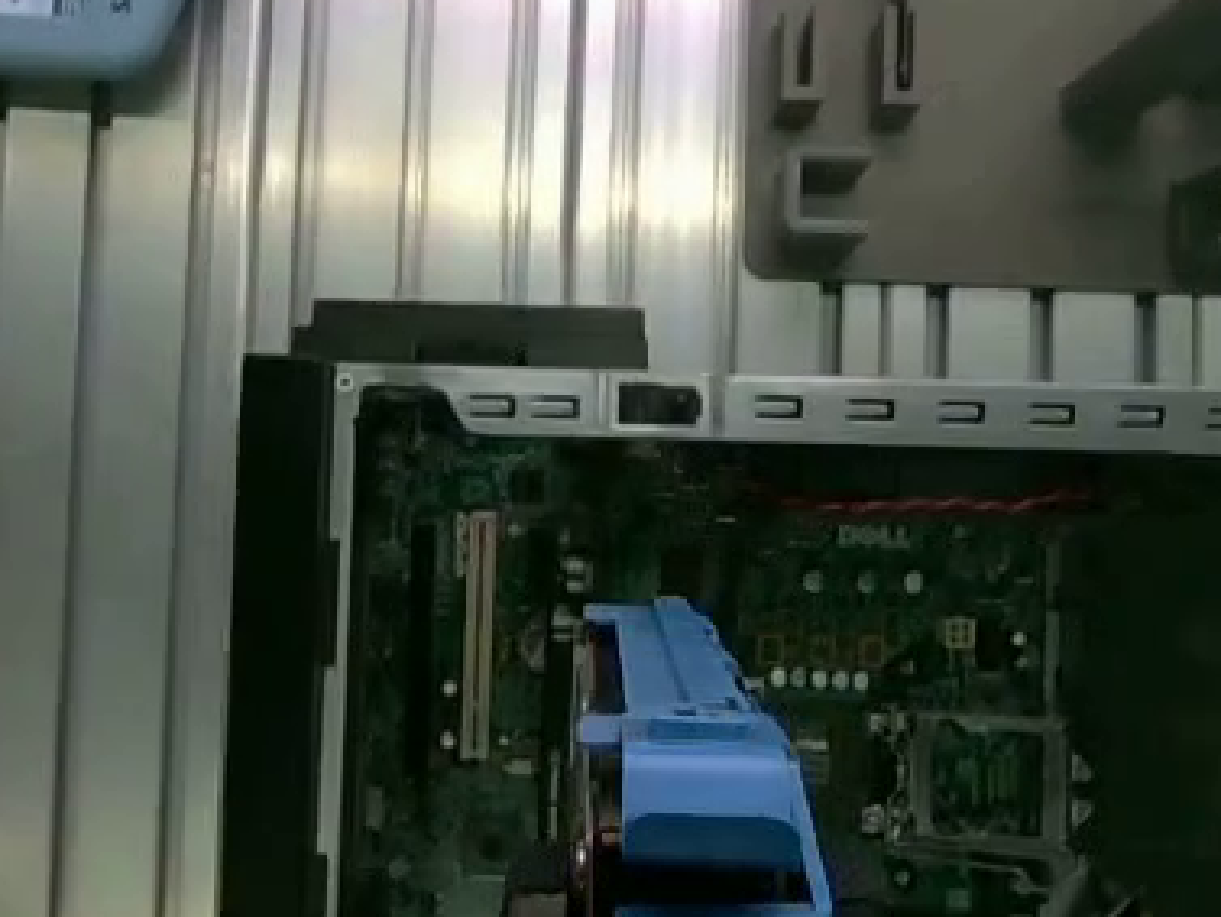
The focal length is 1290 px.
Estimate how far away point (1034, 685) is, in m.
0.458
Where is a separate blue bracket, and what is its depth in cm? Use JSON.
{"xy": [727, 895], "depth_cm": 13.0}
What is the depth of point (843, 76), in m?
0.480
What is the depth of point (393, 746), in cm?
45.6
